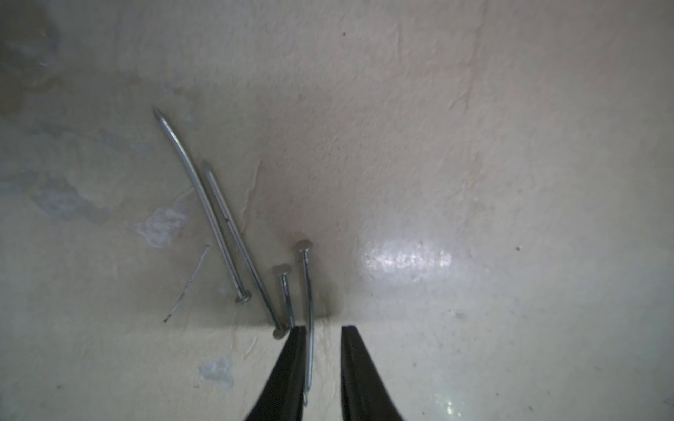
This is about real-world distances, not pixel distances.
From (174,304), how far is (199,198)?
45 mm

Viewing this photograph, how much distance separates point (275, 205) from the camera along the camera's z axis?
90 mm

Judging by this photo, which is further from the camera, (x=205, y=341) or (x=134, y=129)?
(x=205, y=341)

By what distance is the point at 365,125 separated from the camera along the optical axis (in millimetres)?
85

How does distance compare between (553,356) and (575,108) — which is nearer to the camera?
(575,108)

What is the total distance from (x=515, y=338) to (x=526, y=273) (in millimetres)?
34

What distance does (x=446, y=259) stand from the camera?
101mm

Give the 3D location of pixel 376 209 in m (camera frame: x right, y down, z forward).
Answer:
(0.019, 0.002, 0.093)

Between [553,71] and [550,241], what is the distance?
0.064 m

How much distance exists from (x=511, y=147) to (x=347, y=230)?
0.070 metres

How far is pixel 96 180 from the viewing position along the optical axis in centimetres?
8.4

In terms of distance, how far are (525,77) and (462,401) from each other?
0.473 feet

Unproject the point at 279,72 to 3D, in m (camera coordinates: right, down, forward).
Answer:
(-0.016, -0.042, 0.079)

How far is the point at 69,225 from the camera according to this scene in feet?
0.288

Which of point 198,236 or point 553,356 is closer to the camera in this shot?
point 198,236

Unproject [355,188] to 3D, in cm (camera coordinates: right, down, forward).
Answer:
(1.0, -0.6, 9.0)

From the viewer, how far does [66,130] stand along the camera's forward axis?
8.0cm

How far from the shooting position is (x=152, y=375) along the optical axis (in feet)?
0.351

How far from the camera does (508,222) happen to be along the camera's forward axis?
9.8cm

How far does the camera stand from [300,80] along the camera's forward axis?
80 mm

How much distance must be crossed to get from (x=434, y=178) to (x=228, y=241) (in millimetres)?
84
